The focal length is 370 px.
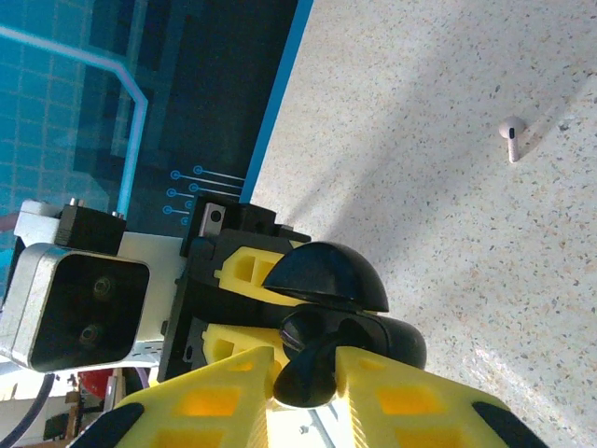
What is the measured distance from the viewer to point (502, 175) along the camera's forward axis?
0.893ft

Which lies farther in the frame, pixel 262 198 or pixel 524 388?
pixel 262 198

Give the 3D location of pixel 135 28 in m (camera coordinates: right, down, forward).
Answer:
(-0.257, -0.312, 0.566)

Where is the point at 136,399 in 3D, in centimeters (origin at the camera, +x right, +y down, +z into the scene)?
(-2.9, 3.1, 6.5)

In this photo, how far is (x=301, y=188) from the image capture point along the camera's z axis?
0.529 m

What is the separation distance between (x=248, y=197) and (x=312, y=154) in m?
0.253

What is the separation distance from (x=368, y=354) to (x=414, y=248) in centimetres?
26.8

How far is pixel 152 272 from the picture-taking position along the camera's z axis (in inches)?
6.58

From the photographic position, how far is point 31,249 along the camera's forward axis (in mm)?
124

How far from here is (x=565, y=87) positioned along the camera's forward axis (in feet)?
0.794

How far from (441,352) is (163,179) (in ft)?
1.873

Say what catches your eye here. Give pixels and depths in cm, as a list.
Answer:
- tiny pale earbud [511,132]: 25.7 cm
- case [392,341]: 10.3 cm

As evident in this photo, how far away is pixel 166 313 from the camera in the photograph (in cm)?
17.6

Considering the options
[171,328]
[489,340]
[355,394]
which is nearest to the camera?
[355,394]

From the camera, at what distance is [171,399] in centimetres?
6.5

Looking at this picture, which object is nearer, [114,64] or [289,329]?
[289,329]

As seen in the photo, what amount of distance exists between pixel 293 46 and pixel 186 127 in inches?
9.42

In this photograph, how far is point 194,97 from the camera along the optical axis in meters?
0.647
